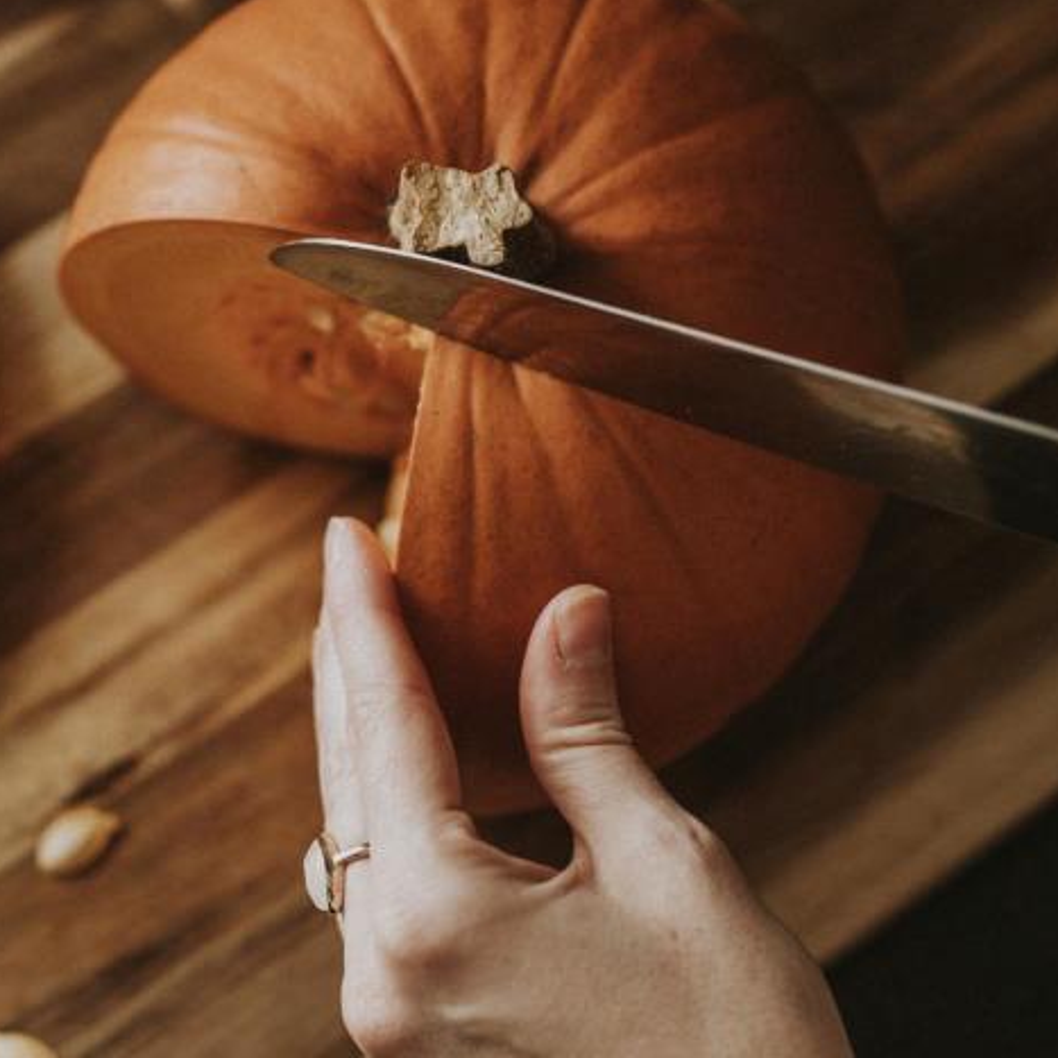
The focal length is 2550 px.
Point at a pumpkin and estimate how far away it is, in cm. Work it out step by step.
Location: (470, 424)
Opposite edges: (245, 3), (809, 635)
Apparent size = √((809 − 245)² + (635 − 3)²) = 847 px
True size ≈ 19.8 cm
Depth = focal length × true size / apparent size = 2550 × 19.8 / 847 = 59.6 cm
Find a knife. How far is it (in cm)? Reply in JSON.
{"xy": [796, 402], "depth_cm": 56.1}
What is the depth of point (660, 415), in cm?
58.0
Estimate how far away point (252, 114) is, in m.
0.602
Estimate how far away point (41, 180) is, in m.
0.721
